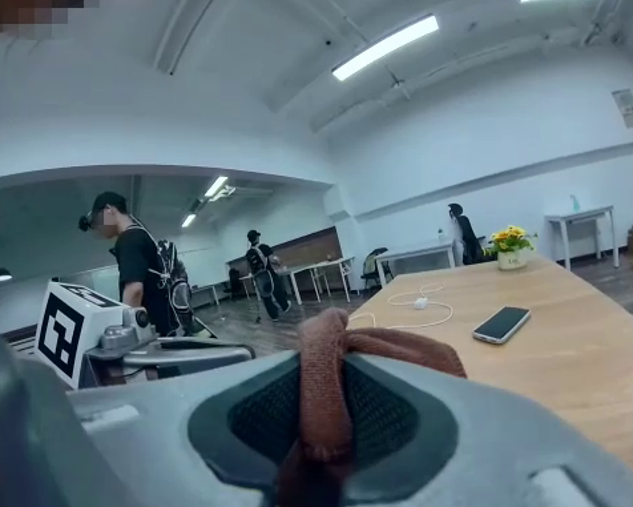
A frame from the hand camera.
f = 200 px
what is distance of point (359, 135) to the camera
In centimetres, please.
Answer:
316.0
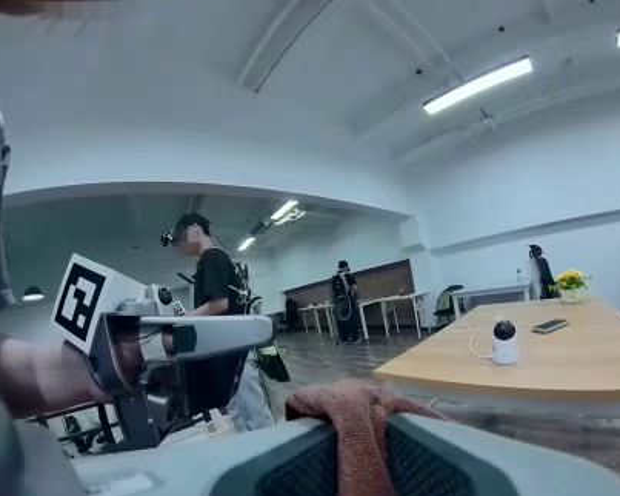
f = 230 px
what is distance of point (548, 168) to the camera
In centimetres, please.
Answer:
211.2
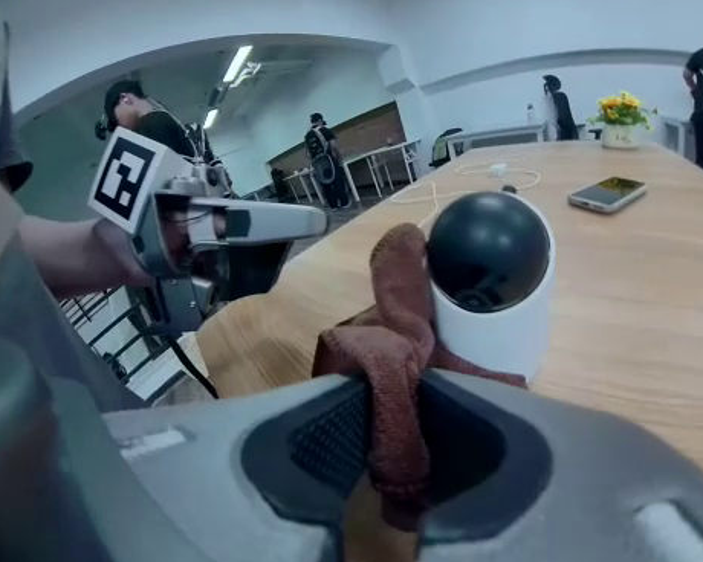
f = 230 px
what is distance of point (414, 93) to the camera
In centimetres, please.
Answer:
247.9
